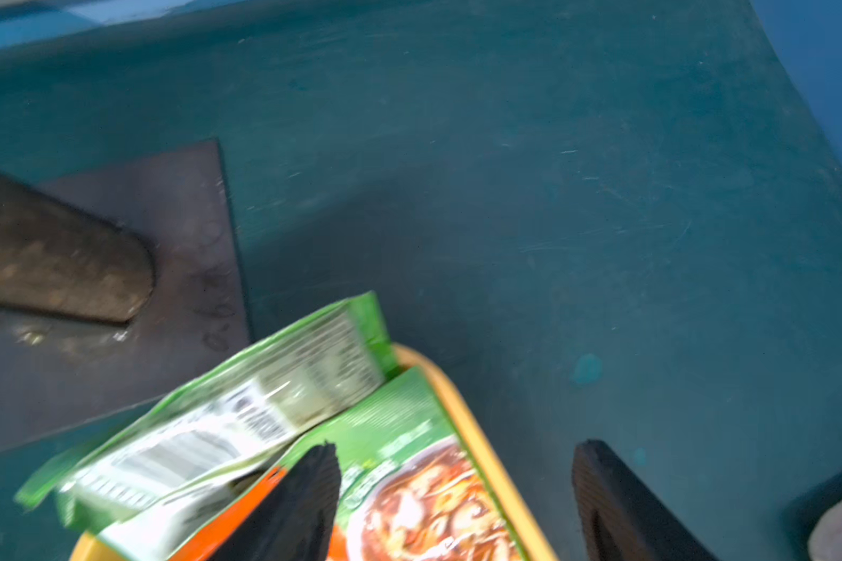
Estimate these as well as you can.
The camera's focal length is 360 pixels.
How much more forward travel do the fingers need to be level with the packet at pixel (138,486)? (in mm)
~18 mm
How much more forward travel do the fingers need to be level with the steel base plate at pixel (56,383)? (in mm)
~89 mm
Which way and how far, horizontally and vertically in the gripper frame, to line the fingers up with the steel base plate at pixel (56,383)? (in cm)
22.4 cm left; 6.0 cm down
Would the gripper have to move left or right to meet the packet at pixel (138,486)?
Left
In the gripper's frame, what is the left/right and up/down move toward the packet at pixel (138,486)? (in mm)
113 mm left; 37 mm down
